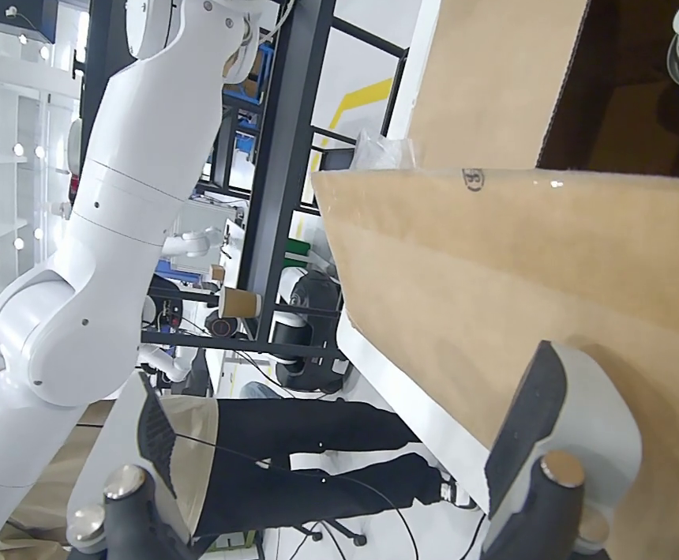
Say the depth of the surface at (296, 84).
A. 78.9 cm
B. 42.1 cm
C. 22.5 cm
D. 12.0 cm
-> A. 78.9 cm
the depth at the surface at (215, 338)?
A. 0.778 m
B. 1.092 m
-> A. 0.778 m
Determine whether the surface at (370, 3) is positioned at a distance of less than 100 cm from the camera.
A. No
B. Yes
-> A. No
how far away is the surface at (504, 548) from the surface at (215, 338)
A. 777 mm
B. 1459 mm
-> A. 777 mm
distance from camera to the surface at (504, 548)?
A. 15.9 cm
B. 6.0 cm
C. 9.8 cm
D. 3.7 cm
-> B. 6.0 cm
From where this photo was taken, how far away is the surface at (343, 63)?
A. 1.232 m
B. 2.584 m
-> B. 2.584 m
